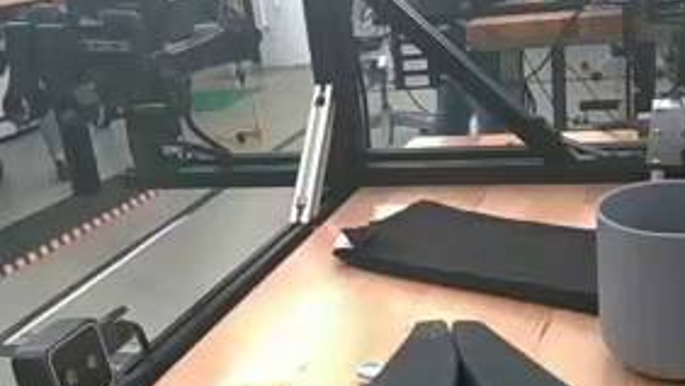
Prompt: Taking depth into account, what's the distance between pixel (496, 108) and pixel (440, 207)?
Response: ~120 millimetres.

Prompt: Find which of pixel (132, 328) and pixel (598, 190) lies farther from the camera.
Response: Pixel (598, 190).

Prompt: What's the camera depth reading for pixel (516, 25)?
Response: ~1905 millimetres.

Prompt: From the viewpoint of this shot, is pixel (681, 83) under 1000 millimetres away?
Response: Yes.

Prompt: Order pixel (440, 207) and pixel (552, 13) by distance to the camera: which is closest?
Response: Pixel (440, 207).

